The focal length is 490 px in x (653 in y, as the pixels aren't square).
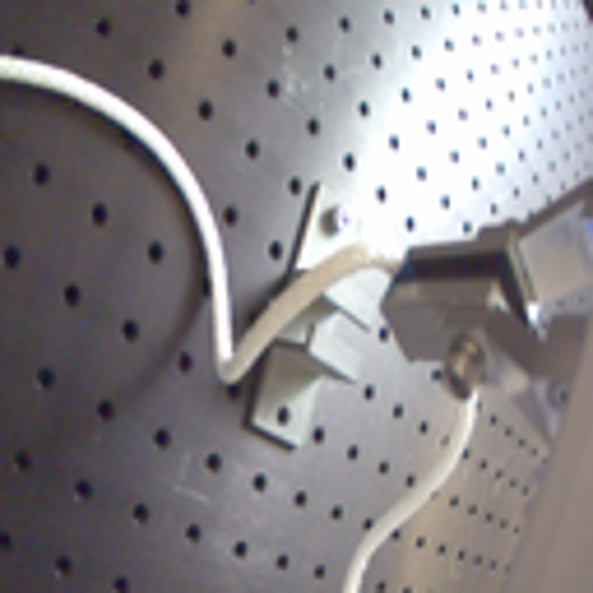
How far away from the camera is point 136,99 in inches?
6.87

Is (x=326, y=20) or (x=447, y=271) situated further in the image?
(x=326, y=20)

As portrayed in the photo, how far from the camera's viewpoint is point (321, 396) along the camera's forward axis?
0.231 meters

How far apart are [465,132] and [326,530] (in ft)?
0.663

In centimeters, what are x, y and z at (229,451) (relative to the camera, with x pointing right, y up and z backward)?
(-3.0, -4.8, -20.2)

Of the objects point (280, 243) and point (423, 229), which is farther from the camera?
point (423, 229)

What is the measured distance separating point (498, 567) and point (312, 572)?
0.193 m

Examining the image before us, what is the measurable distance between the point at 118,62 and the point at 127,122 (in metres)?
0.021

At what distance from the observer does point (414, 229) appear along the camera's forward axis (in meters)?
0.267

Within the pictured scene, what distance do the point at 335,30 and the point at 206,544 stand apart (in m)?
0.193

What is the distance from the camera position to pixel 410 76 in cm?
26.3

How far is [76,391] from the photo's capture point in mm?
164

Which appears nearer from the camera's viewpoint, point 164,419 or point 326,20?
point 164,419

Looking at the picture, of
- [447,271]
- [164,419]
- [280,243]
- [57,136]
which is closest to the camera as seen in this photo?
[447,271]

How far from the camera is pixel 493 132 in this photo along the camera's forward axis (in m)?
0.316

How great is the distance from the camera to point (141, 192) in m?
0.177

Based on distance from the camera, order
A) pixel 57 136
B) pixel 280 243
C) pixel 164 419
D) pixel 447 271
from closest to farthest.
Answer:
pixel 447 271, pixel 57 136, pixel 164 419, pixel 280 243

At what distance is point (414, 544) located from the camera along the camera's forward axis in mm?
276

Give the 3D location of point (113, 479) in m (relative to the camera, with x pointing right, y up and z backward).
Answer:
(-0.072, -0.052, -0.172)

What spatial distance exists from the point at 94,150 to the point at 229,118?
2.30 inches

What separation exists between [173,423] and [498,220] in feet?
0.799

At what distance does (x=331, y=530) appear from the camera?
0.236 metres

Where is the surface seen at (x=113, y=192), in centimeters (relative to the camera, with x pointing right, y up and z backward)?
(-7.0, 3.0, -17.1)
